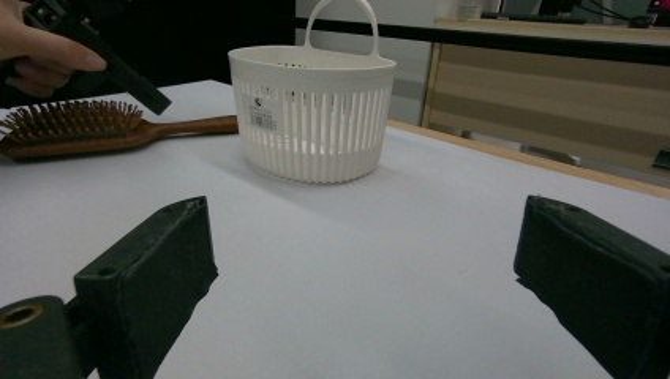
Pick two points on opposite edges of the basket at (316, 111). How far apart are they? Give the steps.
Physical span ≈ 14.1 cm
Edges: (236, 105), (393, 82)
Span in the image = √((393 - 236)² + (105 - 82)²) = 159 px
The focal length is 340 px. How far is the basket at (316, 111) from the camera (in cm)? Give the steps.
Distance = focal length · physical span / span in the image = 340 · 14.1 / 159 = 30.2 cm
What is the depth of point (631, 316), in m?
0.063
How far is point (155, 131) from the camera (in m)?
0.377
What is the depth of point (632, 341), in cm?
6.3
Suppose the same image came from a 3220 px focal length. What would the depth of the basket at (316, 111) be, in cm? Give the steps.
Distance = focal length · physical span / span in the image = 3220 · 14.1 / 159 = 285.5 cm
